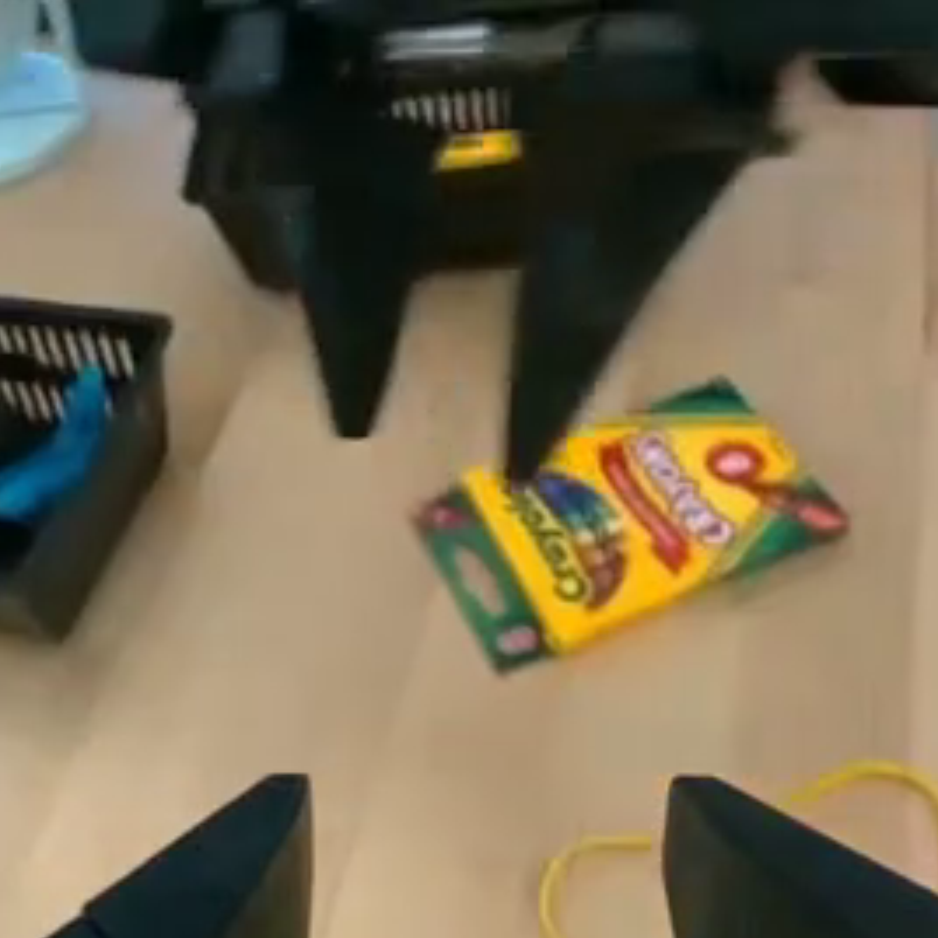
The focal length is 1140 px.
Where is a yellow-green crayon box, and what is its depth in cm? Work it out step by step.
Pixel: (670, 498)
Edge pixels: (451, 590), (789, 447)
Apparent size = √((789 − 451)² + (590 − 447)²) = 367 px
True size ≈ 11.6 cm
Depth = focal length × true size / apparent size = 1140 × 11.6 / 367 = 36.0 cm
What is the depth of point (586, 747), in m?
0.321
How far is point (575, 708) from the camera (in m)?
0.328
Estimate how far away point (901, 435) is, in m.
0.369
